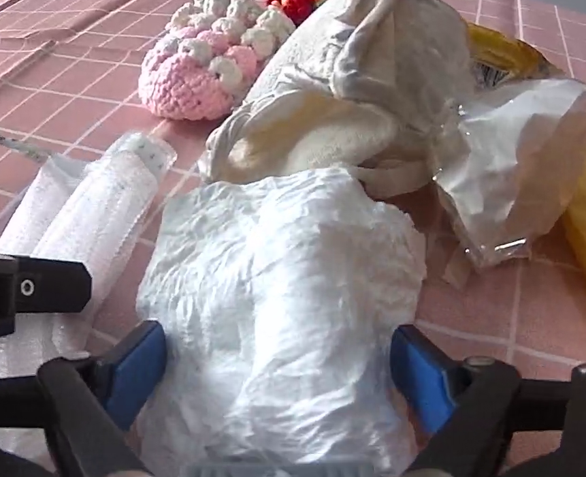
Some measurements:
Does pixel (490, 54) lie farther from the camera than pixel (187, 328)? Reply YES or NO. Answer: YES
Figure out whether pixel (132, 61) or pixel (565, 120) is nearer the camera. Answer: pixel (565, 120)
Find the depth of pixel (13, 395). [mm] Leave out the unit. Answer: 85
